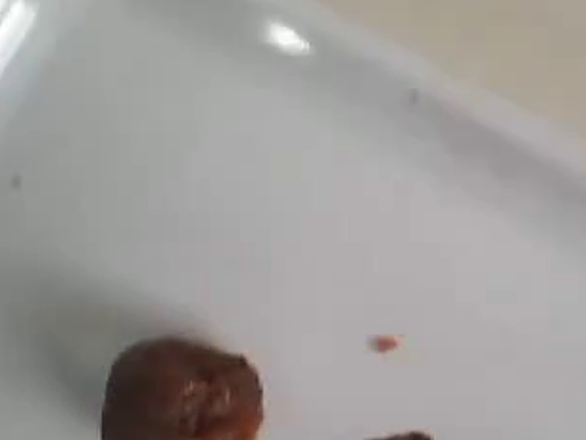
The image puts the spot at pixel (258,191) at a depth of 0.20 m.
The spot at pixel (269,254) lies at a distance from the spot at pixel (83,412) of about 0.05 m.
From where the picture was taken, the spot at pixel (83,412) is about 0.21 m away.
